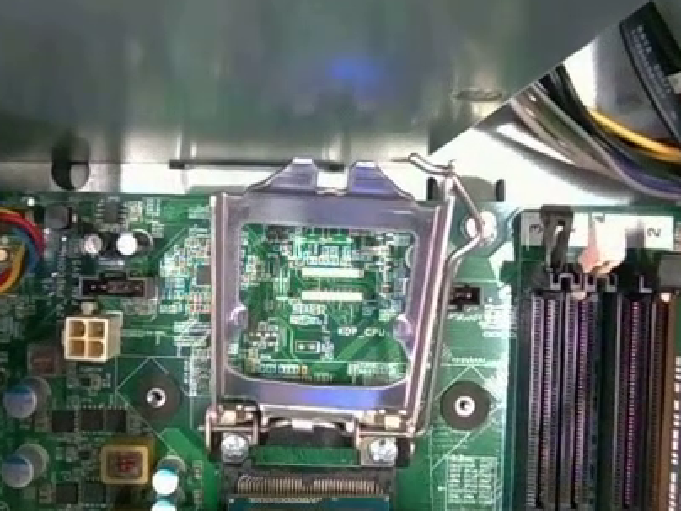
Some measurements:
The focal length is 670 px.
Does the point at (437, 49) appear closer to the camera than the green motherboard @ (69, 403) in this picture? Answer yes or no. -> yes
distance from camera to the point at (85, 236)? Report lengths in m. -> 0.156 m from the camera.
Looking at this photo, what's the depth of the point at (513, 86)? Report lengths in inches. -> Close to 3.6 in.
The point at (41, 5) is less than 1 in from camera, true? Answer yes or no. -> no
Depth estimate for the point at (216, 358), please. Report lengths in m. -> 0.155 m, roughly.
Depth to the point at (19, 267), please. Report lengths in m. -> About 0.118 m from the camera.
